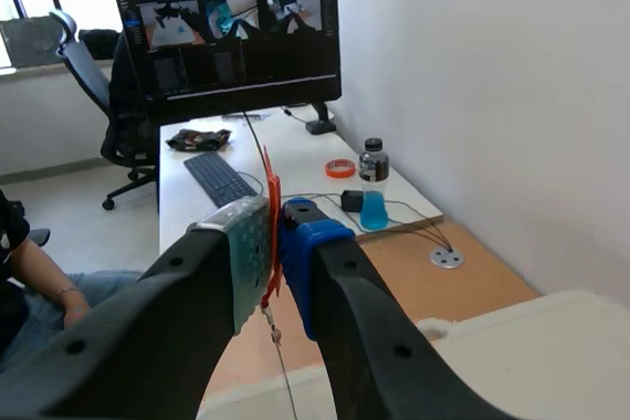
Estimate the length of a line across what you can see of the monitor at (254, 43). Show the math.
True size ≈ 60.6 cm
Edge pixels: (131, 60), (338, 33)
Size in pixels = √((338 − 131)² + (60 − 33)²) = 209 px
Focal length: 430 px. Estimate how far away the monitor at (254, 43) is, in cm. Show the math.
Depth = focal length × true size / size in pixels = 430 × 60.6 / 209 = 124.7 cm
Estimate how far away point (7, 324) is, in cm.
92.0
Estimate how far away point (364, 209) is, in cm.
105.9
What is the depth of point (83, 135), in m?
3.058
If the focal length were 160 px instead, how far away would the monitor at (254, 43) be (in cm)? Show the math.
Depth = focal length × true size / size in pixels = 160 × 60.6 / 209 = 46.4 cm
